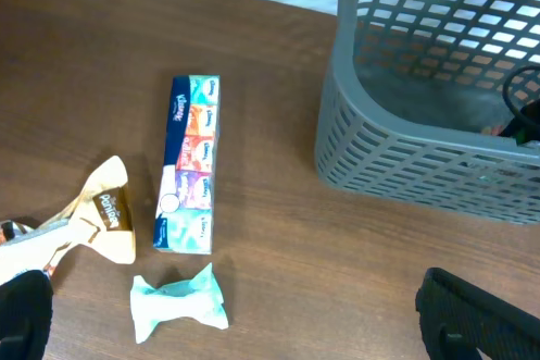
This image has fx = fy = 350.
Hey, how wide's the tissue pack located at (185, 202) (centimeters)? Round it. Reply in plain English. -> Edge to edge, the tissue pack located at (185, 202) spans 7 cm.
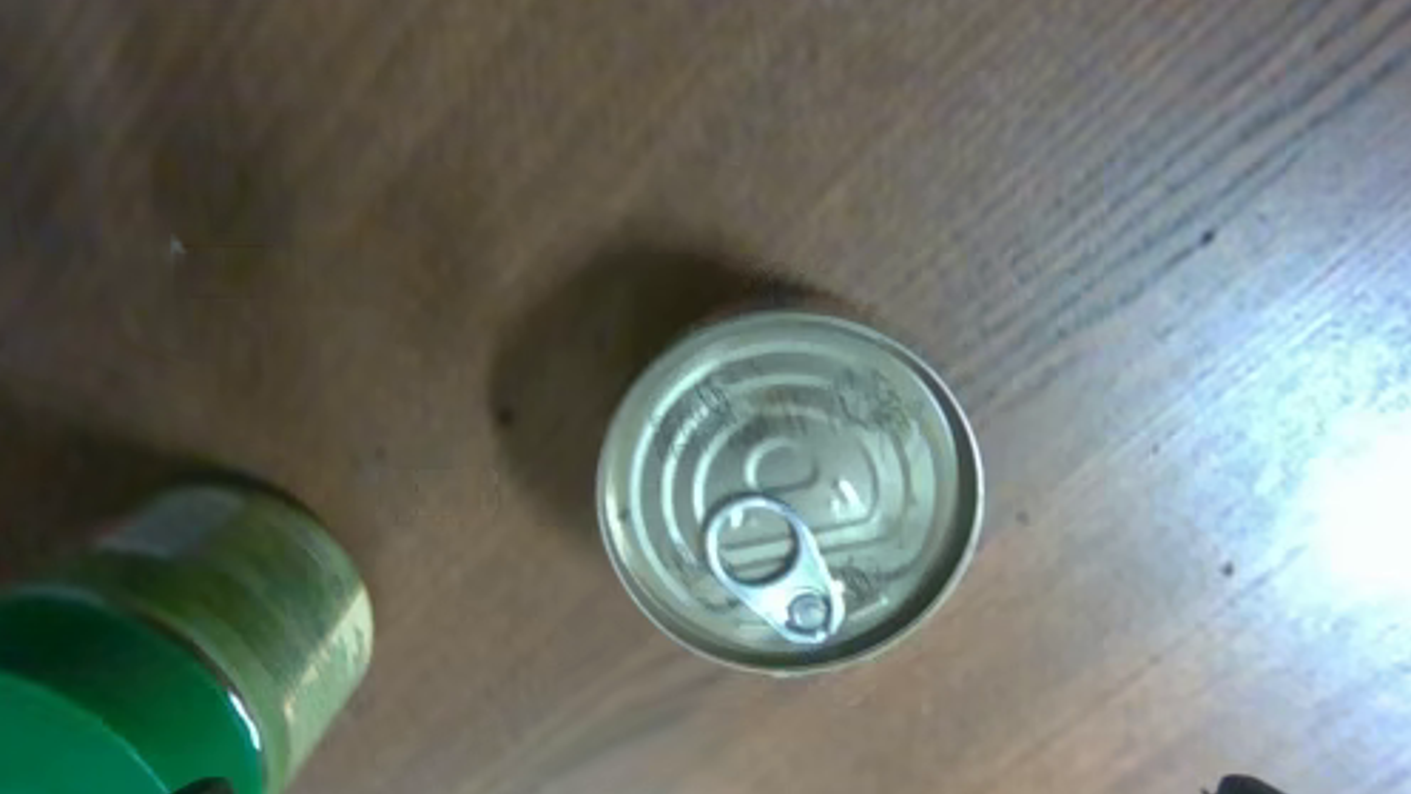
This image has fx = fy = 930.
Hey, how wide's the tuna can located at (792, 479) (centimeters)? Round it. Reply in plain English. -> Edge to edge, the tuna can located at (792, 479) spans 8 cm.
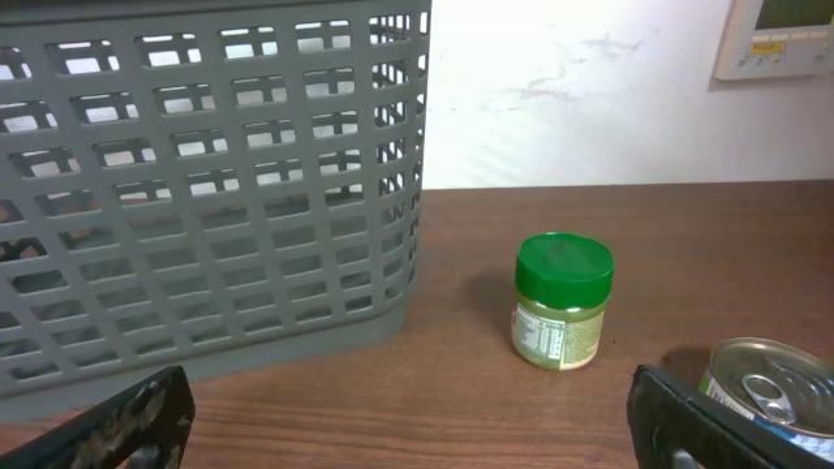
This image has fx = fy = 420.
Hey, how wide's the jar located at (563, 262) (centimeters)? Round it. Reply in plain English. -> Edge to edge, the jar located at (563, 262) spans 6 cm.
